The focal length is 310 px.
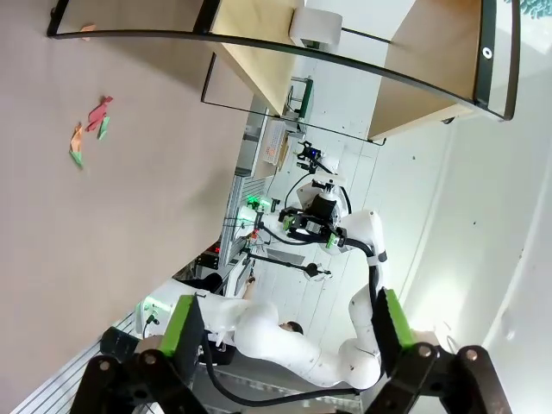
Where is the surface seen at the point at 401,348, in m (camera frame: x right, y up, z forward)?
(0.043, -0.045, 0.099)

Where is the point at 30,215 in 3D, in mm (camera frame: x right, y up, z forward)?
(-236, 7, 225)

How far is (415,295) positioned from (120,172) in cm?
407.6

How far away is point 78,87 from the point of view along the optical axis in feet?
0.809

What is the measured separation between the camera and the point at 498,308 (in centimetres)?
228.4

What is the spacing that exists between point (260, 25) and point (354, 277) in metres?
3.952

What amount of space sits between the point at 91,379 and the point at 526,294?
2.868m

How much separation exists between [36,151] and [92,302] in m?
0.226

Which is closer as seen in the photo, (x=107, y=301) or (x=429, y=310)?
(x=107, y=301)

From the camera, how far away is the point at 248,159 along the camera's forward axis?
224.7cm

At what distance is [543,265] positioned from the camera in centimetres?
185.0

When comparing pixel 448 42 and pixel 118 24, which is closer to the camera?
pixel 448 42

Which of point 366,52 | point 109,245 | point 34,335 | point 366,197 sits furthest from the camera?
point 366,197

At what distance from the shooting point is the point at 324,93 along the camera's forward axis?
3622mm

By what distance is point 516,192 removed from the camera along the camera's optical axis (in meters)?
2.333

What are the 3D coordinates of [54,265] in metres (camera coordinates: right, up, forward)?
(-0.245, -0.046, 0.271)

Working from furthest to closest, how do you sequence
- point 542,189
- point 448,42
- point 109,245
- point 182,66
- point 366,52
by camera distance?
point 366,52
point 542,189
point 182,66
point 109,245
point 448,42

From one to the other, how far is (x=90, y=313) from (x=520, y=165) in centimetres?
324.9

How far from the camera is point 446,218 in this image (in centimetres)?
346.7

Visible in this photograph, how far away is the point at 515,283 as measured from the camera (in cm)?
214.0

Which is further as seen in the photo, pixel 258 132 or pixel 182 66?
pixel 258 132

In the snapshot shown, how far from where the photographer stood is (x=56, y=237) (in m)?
0.269

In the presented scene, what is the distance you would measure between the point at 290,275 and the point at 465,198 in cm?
240.2
